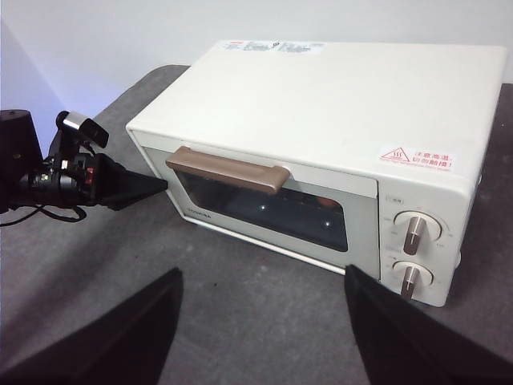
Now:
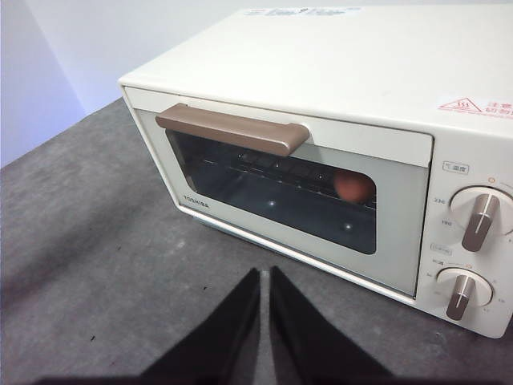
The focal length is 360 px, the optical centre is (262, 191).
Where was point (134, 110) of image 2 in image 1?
[141, 147]
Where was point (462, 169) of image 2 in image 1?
[399, 201]
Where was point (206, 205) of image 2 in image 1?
[208, 216]
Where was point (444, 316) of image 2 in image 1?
[401, 294]
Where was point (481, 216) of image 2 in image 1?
[412, 234]
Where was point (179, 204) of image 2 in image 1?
[184, 215]
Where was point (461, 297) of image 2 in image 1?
[409, 283]
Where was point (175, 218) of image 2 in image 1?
[180, 225]
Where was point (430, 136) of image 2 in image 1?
[375, 180]
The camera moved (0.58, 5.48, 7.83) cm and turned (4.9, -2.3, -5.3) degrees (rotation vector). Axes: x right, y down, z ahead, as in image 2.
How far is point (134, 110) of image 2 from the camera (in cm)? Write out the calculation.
In image 1: (141, 147)
Lens distortion: small
With the camera's turn undone = (141, 147) rotated by (-4.9, 2.3, 5.3) degrees = (161, 168)
Parallax in y = 168 − 110 = 58 px
Pixels from centre = 168 − 191 = -23 px
Depth = (focal length × move down − pixels from centre × move ahead) ÷ parallax = (360 × 5.48 − (-23) × 7.83) ÷ 58 = (1972.8 − (-180.09)) ÷ 58 = 2152.89 ÷ 58 = 37.1 cm
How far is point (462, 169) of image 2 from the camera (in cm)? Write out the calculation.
In image 1: (399, 201)
Lens distortion: small
With the camera's turn undone = (399, 201) rotated by (-4.9, 2.3, 5.3) degrees = (414, 246)
Parallax in y = 246 − 169 = 77 px
Pixels from centre = 246 − 191 = 55 px
Depth = (focal length × move down − pixels from centre × move ahead) ÷ parallax = (360 × 5.48 − 55 × 7.83) ÷ 77 = (1972.8 − 430.65) ÷ 77 = 1542.15 ÷ 77 = 20.0 cm
